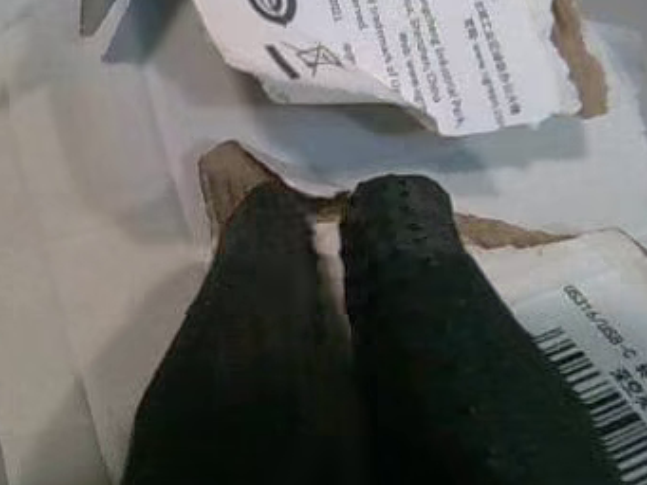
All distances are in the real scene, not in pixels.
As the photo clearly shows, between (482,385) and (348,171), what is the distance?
6.6 centimetres

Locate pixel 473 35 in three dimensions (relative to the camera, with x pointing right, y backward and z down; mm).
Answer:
(25, -129, -35)

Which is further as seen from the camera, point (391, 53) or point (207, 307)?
point (391, 53)

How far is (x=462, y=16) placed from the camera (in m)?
0.13

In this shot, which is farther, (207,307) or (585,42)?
(585,42)

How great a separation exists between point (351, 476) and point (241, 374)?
0.01 m

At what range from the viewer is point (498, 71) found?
0.13 meters

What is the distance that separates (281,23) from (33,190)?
0.150 feet

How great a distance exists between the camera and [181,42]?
12.4cm

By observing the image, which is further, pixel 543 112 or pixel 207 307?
pixel 543 112

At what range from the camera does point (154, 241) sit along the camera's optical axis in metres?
0.11

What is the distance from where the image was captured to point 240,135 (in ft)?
0.40

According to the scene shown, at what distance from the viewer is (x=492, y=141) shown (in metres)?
0.14

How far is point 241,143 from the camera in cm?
12.1

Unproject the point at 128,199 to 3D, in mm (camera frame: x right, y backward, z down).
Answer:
(-29, -114, -6)

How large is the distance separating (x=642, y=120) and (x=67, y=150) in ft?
0.35

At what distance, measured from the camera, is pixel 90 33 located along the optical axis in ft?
0.38

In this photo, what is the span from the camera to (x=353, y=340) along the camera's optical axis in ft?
0.27

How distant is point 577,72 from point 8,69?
95 millimetres

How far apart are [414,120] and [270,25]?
0.110 ft

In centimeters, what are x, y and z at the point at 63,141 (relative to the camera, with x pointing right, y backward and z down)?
(-4.0, -11.6, -1.6)
